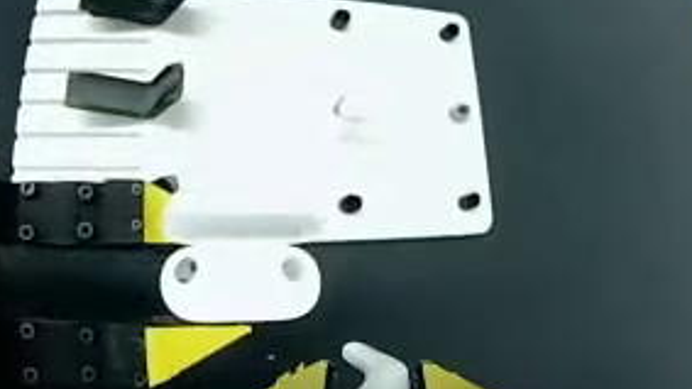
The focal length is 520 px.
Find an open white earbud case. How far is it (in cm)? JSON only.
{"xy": [255, 275], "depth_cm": 15.4}
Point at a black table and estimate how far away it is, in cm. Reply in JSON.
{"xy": [612, 170], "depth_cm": 39.8}
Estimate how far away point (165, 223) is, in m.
0.150
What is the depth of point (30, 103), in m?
0.252
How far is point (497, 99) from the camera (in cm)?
37.0
